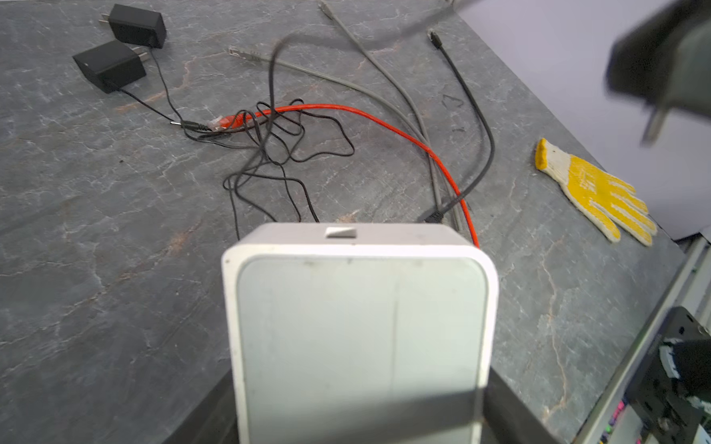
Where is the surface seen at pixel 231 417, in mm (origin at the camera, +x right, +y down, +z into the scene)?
(-34, 51, 76)

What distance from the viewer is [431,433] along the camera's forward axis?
79 mm

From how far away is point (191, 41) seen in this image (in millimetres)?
366

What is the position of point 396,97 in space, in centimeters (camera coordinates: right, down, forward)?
(6.7, -18.9, 43.6)

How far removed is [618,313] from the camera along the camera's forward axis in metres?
0.364

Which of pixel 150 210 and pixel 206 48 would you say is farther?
pixel 206 48

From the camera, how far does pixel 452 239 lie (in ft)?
0.242

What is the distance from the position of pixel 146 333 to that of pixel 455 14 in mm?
800

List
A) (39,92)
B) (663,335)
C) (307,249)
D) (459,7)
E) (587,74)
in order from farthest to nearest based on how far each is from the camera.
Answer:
(459,7)
(587,74)
(663,335)
(39,92)
(307,249)

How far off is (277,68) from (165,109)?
16.1cm

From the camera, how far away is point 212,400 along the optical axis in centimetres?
7.2

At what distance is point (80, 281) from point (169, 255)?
0.063m

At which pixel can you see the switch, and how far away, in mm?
(360,334), 72 mm

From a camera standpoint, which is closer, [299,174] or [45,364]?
[45,364]

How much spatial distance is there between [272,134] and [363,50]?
0.246 meters

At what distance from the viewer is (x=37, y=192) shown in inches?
9.36

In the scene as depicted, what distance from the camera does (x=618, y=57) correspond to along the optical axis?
7.9 cm

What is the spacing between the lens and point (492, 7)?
2.075ft

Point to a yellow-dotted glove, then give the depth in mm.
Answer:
(596, 193), 457 mm

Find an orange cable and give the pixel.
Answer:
(380, 118)
